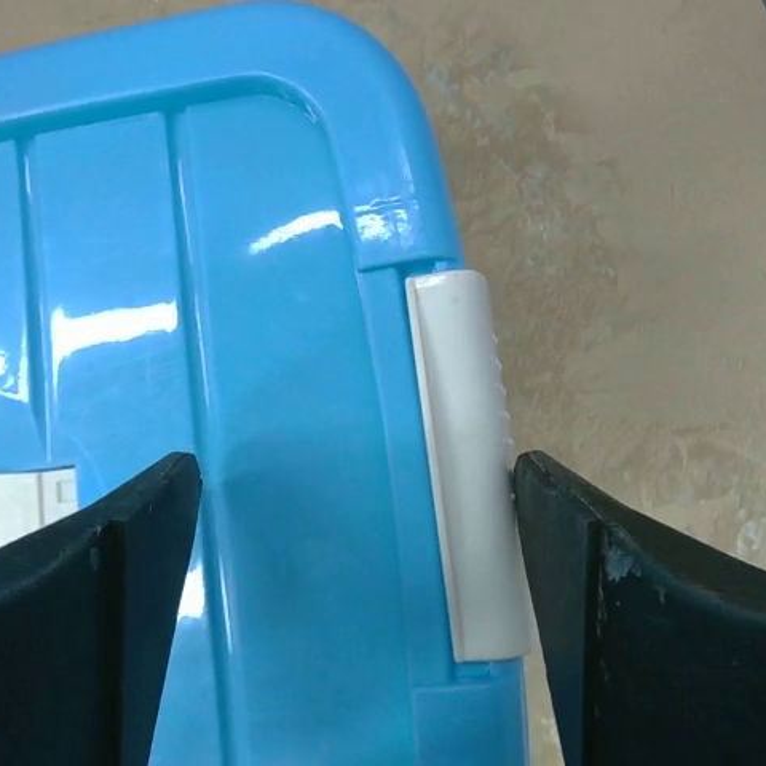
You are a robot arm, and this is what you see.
Please estimate how far the glossy blue plastic lid near (47, 256) lies ahead of the gripper tips along its pointing axis. Measure in cm.

5.1 centimetres.

left or right of the jaws: the glossy blue plastic lid near (47, 256)

Left.

How far the fingers are from the white plastic latch near (469, 446), in cm?

2.5 centimetres.

